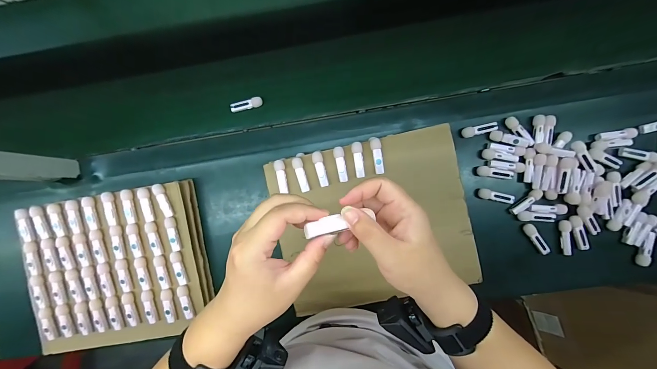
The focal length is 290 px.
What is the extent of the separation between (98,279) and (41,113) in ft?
1.30

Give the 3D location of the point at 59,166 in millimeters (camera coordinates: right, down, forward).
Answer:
(-525, -34, 556)

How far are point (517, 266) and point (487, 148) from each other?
24.2 centimetres

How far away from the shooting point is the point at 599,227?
0.54 m

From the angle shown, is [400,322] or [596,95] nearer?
[400,322]

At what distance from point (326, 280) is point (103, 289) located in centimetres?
43.5

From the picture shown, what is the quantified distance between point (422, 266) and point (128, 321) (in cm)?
60.2

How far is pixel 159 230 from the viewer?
21.77 inches

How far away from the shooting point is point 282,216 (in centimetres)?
22.8

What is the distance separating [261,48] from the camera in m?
0.58

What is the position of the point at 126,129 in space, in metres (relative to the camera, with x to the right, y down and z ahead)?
(-0.453, -0.124, 0.642)

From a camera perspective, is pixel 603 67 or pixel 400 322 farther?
pixel 603 67

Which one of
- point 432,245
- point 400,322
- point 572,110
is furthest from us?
point 572,110

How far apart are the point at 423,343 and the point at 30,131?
0.87 meters

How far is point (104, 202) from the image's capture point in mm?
547

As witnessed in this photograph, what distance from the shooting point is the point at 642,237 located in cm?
53.1

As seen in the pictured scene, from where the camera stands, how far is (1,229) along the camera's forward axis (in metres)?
0.65

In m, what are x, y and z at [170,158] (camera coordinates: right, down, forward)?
(-0.326, -0.054, 0.588)

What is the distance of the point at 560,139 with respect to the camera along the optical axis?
1.788 ft

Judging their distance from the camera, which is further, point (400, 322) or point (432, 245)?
point (400, 322)

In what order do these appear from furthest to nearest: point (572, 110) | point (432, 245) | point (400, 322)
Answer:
point (572, 110) → point (400, 322) → point (432, 245)

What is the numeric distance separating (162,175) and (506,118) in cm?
70.2

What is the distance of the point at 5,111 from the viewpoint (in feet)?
2.01
